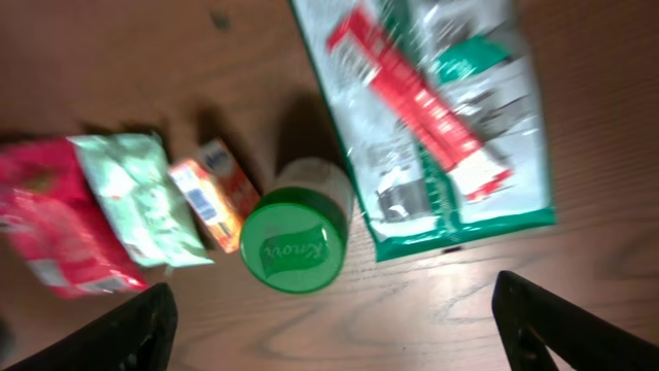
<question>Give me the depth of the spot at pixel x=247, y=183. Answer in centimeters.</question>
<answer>Roughly 26.7 centimeters</answer>
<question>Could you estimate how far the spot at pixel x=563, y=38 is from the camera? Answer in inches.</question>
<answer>Roughly 8.2 inches</answer>
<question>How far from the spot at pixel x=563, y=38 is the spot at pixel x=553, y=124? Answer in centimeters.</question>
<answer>Roughly 5.5 centimeters</answer>
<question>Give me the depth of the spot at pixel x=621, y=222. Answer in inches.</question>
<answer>Roughly 9.8 inches</answer>
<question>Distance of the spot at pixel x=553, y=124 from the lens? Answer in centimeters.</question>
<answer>Roughly 22.9 centimeters</answer>
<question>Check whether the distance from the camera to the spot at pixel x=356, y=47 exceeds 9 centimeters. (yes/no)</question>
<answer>Yes</answer>
